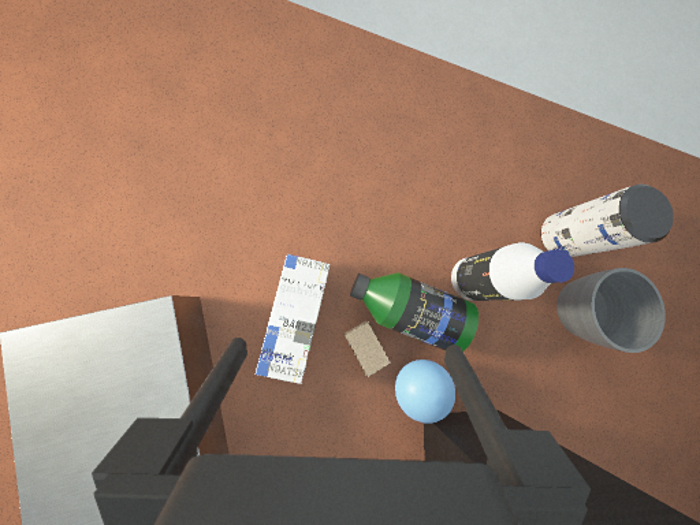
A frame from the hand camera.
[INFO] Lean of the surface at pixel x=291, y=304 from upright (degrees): 90 degrees
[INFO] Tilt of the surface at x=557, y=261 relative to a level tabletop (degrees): 0 degrees
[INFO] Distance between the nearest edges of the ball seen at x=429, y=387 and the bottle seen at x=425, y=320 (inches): 0.7 in
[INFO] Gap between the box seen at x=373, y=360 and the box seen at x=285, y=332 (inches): 1.6 in
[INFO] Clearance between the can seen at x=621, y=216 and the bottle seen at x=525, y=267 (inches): 3.6 in
